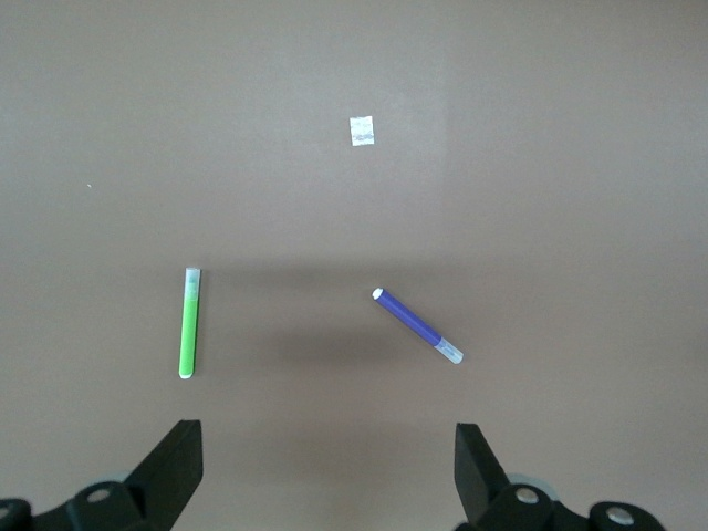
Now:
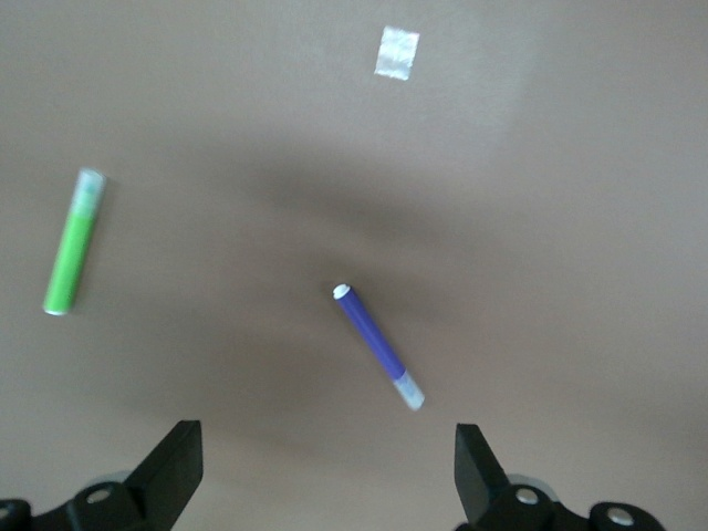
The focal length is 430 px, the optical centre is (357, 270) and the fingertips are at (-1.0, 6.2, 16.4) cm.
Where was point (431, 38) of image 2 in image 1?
[380, 114]
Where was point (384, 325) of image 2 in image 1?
[414, 308]
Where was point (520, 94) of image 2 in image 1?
[446, 127]
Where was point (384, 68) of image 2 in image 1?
[357, 141]
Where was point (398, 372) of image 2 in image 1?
[436, 339]
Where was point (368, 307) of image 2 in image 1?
[399, 299]
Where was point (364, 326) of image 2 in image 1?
[401, 312]
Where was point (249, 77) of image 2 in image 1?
[276, 175]
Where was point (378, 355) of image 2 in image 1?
[417, 330]
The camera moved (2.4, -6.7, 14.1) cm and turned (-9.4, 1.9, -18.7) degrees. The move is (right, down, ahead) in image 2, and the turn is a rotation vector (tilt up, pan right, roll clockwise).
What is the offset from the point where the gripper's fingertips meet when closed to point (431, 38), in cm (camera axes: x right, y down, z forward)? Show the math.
Same point in image 1: (380, 114)
Lens distortion: small
Corrected for the turn = (380, 114) rotated by (9.4, -1.9, 18.7) degrees = (431, 45)
Parallax in y = 45 − 38 = 7 px, too small to triangulate
Estimated depth ≈ 29.0 cm
Right of the camera ≈ 5.1 cm
Down from the camera ≈ -15.8 cm
From the fingertips = (right, down, depth) − fingertips = (5.1, -15.8, 29.0) − (-1.0, 6.2, 16.4) = (6.1, -22.0, 12.6) cm
Between the fingers? no
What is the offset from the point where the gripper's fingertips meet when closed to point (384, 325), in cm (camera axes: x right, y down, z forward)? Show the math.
Same point in image 1: (414, 308)
Lens distortion: small
Corrected for the turn = (414, 308) rotated by (9.4, -1.9, 18.7) degrees = (396, 252)
Parallax in y = 252 − 325 = -73 px
Pixels from centre = 252 − 270 = -18 px
Depth = (focal length × move down − pixels from centre × move ahead) ÷ parallax = (430 × (-6.7) − (-18) × 14.1) ÷ (-73) = (-2881 − (-253.8)) ÷ (-73) = -2627.2 ÷ (-73) = 36.0 cm
Right of the camera = (x − centre x) × depth ÷ focal length = (384 − 357) × 36.0 ÷ 430 = 2.3 cm
Down from the camera = (y − centre y) × depth ÷ focal length = (325 − 270) × 36.0 ÷ 430 = 4.6 cm
From the fingertips = (right, down, depth) − fingertips = (2.3, 4.6, 36.0) − (-1.0, 6.2, 16.4) = (3.3, -1.6, 19.6) cm
Between the fingers? no
